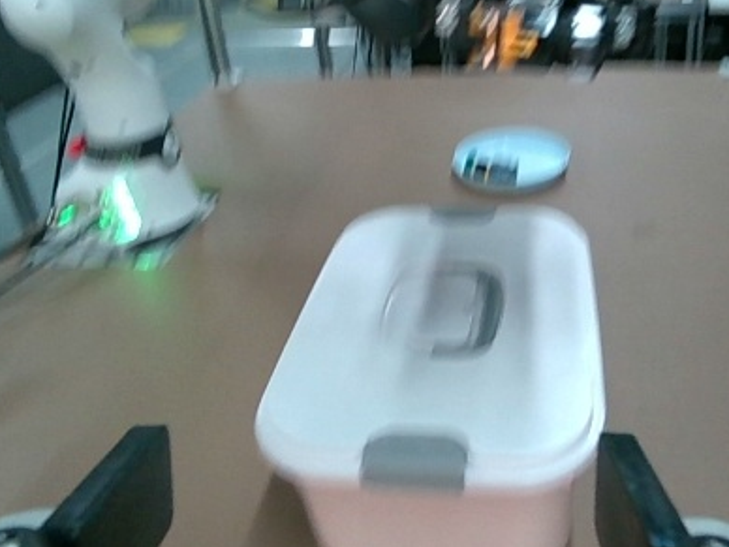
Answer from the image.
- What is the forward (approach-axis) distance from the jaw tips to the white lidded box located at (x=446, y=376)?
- ~340 mm
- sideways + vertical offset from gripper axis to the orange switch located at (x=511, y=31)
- 65 mm to the right; 125 mm up
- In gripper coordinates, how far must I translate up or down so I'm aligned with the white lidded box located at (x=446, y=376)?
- 117 mm down
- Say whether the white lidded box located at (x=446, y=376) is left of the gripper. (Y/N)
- N
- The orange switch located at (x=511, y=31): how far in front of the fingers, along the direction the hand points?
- ~354 mm
